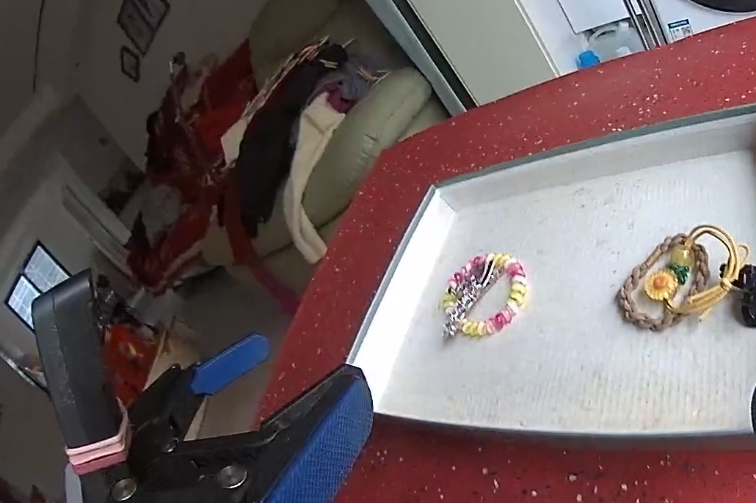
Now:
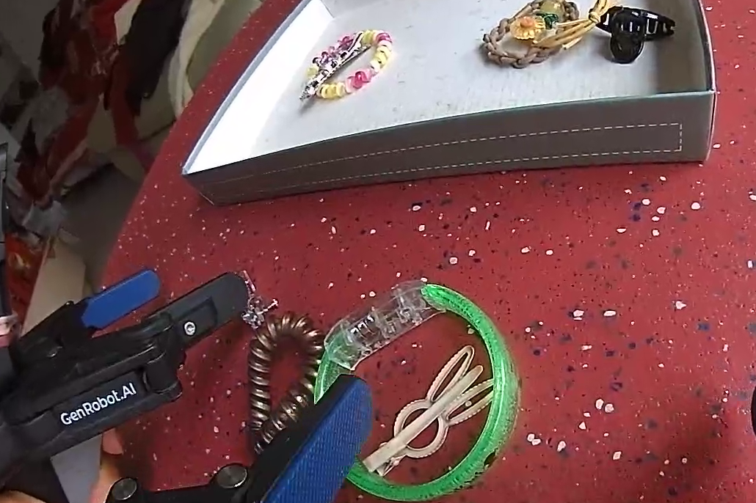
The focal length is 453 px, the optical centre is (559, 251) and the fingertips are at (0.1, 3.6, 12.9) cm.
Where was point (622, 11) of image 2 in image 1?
[751, 270]
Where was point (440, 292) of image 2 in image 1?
out of view
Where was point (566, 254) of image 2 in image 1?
out of view
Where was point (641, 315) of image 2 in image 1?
out of view
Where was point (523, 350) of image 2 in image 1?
out of view
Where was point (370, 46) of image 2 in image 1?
[503, 274]
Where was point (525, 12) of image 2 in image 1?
[655, 258]
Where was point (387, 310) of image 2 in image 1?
out of view
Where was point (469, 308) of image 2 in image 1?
out of view
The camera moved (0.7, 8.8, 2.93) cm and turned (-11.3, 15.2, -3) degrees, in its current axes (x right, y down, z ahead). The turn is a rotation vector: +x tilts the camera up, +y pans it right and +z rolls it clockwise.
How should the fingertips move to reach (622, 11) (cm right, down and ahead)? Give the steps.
In image 1: (751, 270)
Lens distortion: too large to triangulate
Depth ~ 19.4 cm
Right of the camera ~ 3.0 cm
Down from the camera ~ -11.5 cm
From the fingertips = (right, down, depth) - fingertips = (3.0, -11.5, 19.4) - (0.1, 3.6, 12.9) = (2.9, -15.1, 6.5) cm
If I closed now, would that point be between the fingertips? no
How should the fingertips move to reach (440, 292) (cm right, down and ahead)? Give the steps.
In image 1: out of view, so can't triangulate
Depth ~ 15.2 cm
Right of the camera = (x - centre x) * depth / focal length = (440 - 559) * 15.2 / 453 = -4.0 cm
Down from the camera = (y - centre y) * depth / focal length = (292 - 251) * 15.2 / 453 = 1.4 cm
From the fingertips = (right, down, depth) - fingertips = (-4.0, 1.4, 15.2) - (0.1, 3.6, 12.9) = (-4.1, -2.2, 2.3) cm
If I closed now, would that point be between the fingertips? no
